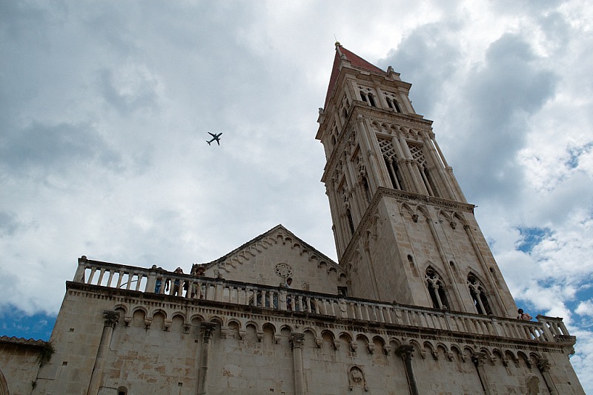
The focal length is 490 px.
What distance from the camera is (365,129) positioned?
26016 millimetres

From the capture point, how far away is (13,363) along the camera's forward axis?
37.8 ft

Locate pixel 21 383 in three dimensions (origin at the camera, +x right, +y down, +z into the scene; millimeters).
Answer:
(-6385, 4305, 11258)

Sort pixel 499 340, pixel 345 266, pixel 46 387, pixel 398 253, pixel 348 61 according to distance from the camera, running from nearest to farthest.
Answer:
pixel 46 387 < pixel 499 340 < pixel 398 253 < pixel 345 266 < pixel 348 61

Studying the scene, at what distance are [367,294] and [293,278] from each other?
3.29 metres

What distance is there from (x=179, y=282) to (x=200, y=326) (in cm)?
153

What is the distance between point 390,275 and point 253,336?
26.7 feet

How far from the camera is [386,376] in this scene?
566 inches

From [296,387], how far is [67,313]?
6.33m

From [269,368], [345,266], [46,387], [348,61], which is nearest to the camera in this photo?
[46,387]

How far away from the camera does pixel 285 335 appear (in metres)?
14.2

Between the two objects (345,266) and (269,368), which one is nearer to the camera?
(269,368)

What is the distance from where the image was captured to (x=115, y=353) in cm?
1239

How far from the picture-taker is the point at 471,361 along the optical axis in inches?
617

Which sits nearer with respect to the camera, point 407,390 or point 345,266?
point 407,390

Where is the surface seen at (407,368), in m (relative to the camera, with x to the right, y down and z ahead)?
(3.34, 5.15, 14.64)

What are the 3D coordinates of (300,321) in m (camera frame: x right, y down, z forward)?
(0.12, 3.71, 14.59)

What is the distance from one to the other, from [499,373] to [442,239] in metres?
6.70

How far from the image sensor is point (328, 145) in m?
31.8

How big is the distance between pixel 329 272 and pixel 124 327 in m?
11.6

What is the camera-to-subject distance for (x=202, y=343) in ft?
43.3

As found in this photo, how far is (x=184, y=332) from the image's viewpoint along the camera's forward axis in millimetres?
13344
